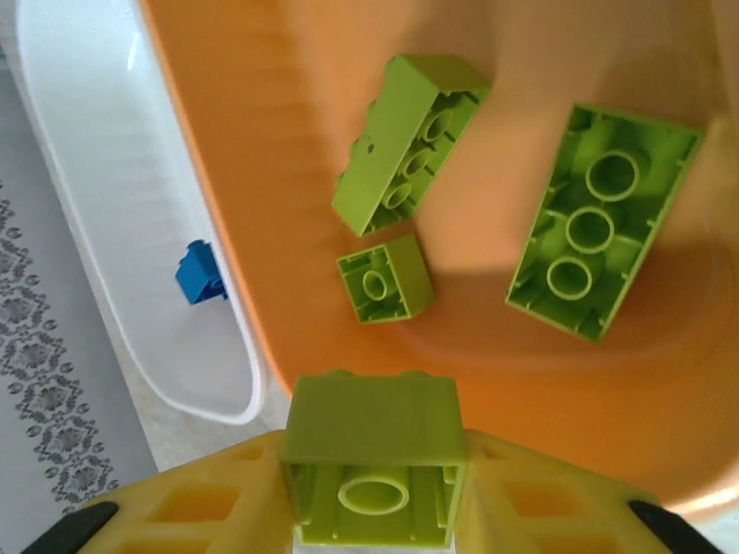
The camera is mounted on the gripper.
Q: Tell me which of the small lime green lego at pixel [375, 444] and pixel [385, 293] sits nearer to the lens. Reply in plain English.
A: It looks like the small lime green lego at pixel [375, 444] is nearer.
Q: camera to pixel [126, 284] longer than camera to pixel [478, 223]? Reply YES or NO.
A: YES
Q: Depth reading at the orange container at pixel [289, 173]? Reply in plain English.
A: About 19.7 cm.
